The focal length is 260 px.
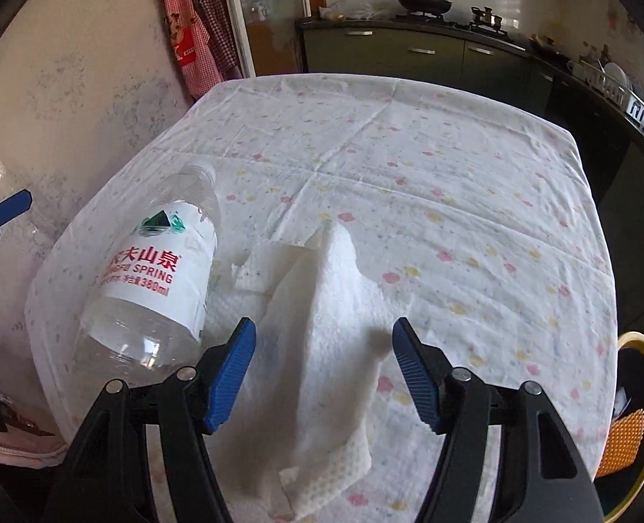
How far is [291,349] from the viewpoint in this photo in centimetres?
10.9

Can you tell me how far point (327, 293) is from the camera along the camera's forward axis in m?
0.115

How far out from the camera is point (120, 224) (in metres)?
0.207

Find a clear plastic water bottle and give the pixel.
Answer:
[155,272]

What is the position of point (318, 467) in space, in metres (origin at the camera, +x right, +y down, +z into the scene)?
(-0.001, 0.083, 0.081)

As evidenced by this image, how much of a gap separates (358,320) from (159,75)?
1147 millimetres

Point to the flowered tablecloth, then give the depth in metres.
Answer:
(454, 201), 0.175 metres

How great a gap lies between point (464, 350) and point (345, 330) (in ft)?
0.212

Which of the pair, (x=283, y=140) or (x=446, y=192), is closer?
(x=446, y=192)

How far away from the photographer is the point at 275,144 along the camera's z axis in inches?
9.59

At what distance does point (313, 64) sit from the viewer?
1179 mm

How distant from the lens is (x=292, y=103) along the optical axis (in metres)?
0.312

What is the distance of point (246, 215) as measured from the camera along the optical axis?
187mm

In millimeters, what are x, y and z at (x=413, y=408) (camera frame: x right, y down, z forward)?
(42, 69, 103)

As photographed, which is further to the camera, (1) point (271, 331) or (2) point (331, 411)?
(1) point (271, 331)

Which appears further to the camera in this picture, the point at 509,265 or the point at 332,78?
the point at 332,78

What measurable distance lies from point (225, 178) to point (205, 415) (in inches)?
8.18

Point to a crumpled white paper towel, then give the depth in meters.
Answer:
(326,302), 0.113 meters

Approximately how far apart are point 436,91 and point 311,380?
1.163 feet

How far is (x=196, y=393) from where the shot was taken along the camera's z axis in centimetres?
6.8
